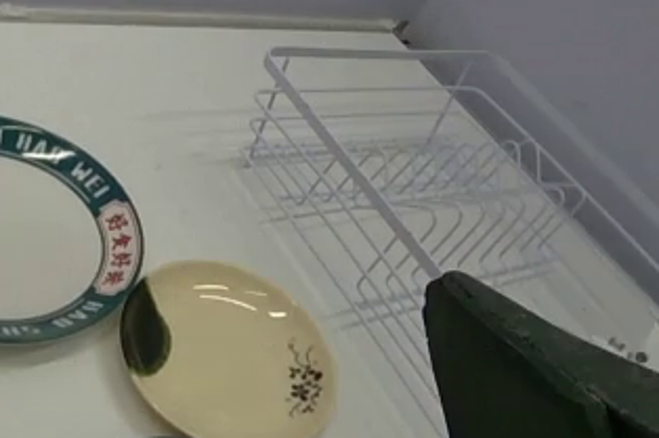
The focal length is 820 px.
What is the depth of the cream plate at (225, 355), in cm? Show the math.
Physical size ~ 15.2 cm
Opposite edges: (123, 307), (332, 411)
Size in the image = sqrt((332 - 123)**2 + (411 - 307)**2) = 233 px
Depth = focal length * physical size / size in the image = 820 * 15.2 / 233 = 53.5 cm
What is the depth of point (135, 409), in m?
0.489
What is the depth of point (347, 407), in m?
0.557
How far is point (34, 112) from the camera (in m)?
0.651
